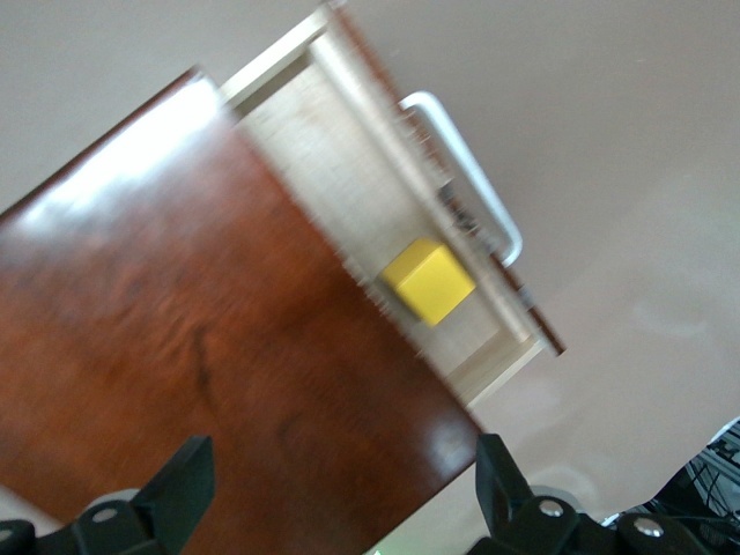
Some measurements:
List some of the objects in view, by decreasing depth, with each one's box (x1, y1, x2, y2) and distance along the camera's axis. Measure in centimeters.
yellow cube: [382, 238, 475, 326]; 35.5 cm
brown wooden cabinet: [0, 6, 541, 554]; 27.3 cm

